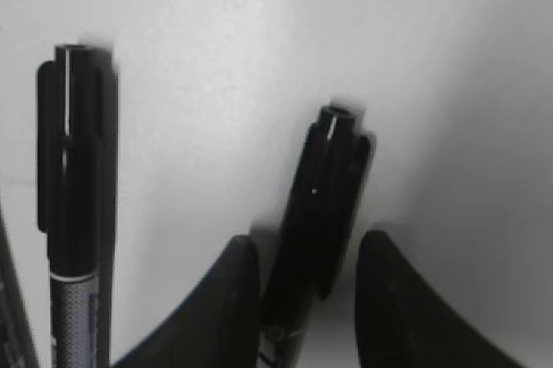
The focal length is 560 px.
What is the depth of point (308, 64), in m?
0.098
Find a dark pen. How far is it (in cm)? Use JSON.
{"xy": [318, 219], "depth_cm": 10.4}
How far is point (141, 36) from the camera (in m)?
0.099
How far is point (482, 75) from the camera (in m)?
0.095
